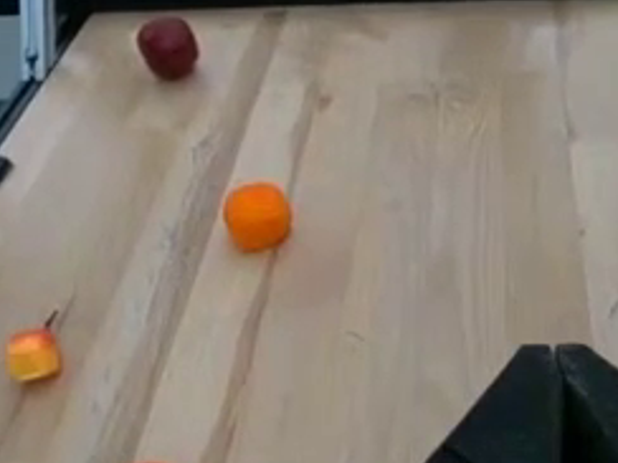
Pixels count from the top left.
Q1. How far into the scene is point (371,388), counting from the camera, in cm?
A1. around 43.4 centimetres

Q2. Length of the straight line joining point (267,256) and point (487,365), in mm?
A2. around 161 millimetres

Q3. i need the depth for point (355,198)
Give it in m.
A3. around 0.548 metres

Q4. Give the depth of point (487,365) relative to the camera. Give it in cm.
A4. around 42.9 centimetres

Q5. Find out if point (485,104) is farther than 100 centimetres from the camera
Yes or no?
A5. no

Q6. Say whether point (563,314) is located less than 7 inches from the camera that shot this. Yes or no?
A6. no

